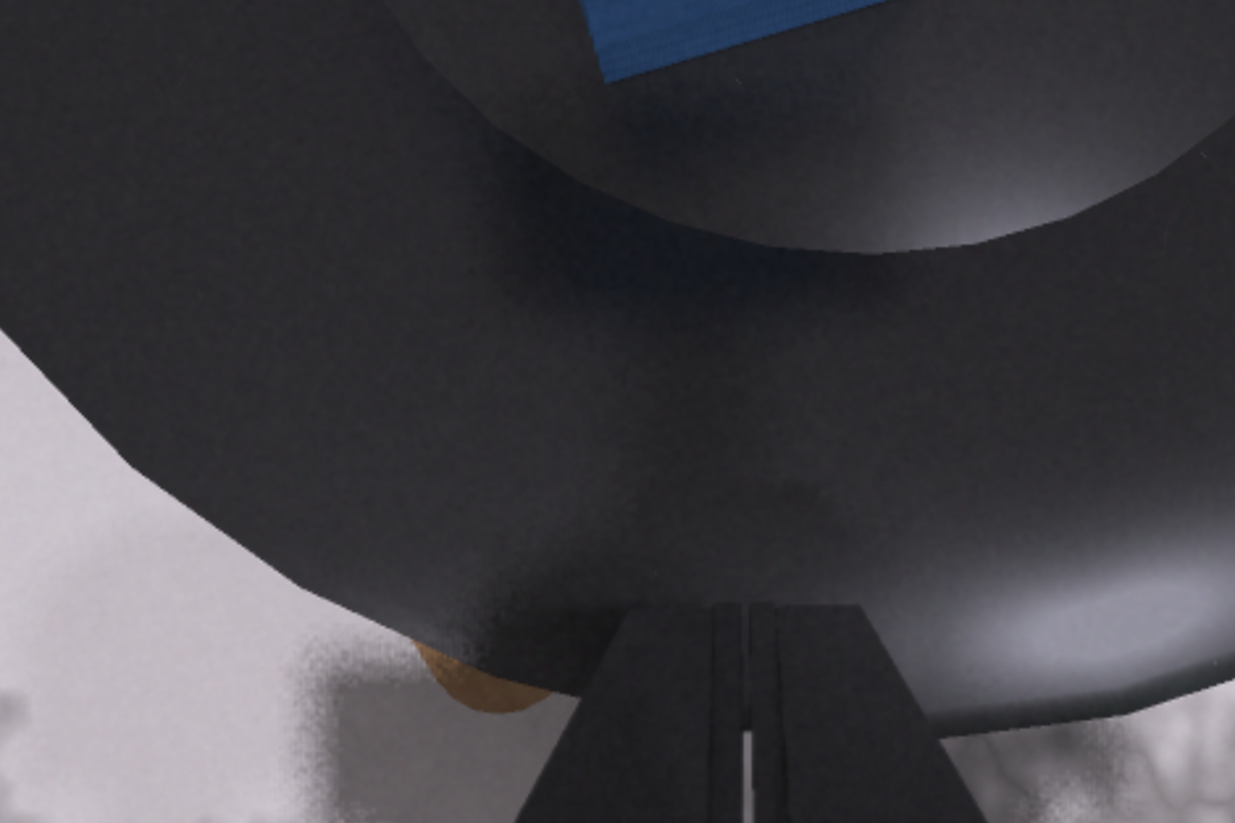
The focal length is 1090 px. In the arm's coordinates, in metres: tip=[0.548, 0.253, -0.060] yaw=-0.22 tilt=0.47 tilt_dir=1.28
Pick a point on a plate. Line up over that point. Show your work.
Plate: pixel (907, 264)
Spot straight below the gripper: (733, 597)
Offset right in the picture ≈ 0.023 m
Offset up in the picture ≈ 0.039 m
Picture right, in the arm's axes = (cos(yaw), sin(yaw)) = (cos(-0.22), sin(-0.22)) = (0.976, -0.218)
Picture up, in the arm's axes = (-sin(yaw), cos(yaw)) = (0.218, 0.976)
Move = offset right × picture right + offset up × picture up = 0.023 × (0.976, -0.218) + 0.039 × (0.218, 0.976) = (0.031, 0.033) m
New position = tip + move = (0.548, 0.253) + (0.031, 0.033) = (0.579, 0.286) m
Length of the move = √(0.031² + 0.033²) = 0.045 m
Lined up before the move (within 0.02 m)? 0.045 ≥ 0.02, so no
